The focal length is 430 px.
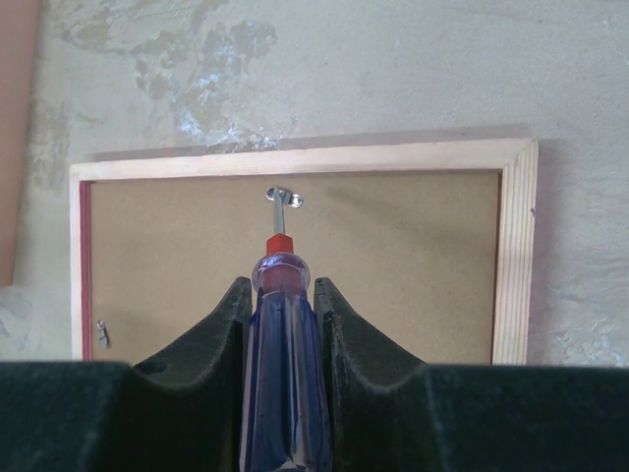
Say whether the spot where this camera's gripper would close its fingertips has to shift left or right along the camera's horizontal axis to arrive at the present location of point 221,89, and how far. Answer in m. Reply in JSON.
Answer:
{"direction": "left", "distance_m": 0.054}

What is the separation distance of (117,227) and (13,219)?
155 mm

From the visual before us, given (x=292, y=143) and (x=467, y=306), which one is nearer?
(x=467, y=306)

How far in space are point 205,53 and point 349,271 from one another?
0.185 meters

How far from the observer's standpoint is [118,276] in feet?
1.082

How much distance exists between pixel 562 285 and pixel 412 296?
72mm

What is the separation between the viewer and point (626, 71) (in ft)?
0.658

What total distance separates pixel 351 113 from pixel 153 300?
0.196m

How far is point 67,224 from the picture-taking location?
36.9 cm

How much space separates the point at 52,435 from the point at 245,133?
0.272 meters

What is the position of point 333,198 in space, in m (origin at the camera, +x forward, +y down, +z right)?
(0.252, -0.022, 0.011)

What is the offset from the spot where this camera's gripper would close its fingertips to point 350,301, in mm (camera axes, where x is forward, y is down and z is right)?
(100, 20, 31)

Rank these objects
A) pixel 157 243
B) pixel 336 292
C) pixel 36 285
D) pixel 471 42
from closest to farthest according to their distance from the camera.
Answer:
pixel 336 292, pixel 471 42, pixel 157 243, pixel 36 285

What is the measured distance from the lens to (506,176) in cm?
20.8

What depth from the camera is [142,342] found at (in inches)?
12.64

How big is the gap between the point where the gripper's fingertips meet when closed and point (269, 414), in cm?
5.7

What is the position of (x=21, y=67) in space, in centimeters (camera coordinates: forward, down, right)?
(37.4, -15.4, -26.9)

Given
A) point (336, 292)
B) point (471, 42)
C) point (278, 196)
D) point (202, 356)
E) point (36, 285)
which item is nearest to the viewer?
point (202, 356)

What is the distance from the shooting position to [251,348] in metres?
0.113

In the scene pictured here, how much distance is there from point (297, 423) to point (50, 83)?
407 millimetres

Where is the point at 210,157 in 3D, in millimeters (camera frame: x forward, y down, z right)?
(279, -51, -69)

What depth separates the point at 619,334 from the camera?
0.670ft

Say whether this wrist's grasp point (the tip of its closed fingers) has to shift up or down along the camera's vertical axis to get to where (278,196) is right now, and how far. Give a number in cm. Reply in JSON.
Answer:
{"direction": "up", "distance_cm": 4.2}

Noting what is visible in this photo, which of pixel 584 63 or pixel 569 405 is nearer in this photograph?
pixel 569 405

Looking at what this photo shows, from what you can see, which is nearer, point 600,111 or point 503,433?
point 503,433

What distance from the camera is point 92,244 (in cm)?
34.2

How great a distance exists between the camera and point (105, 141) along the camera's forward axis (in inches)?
13.57
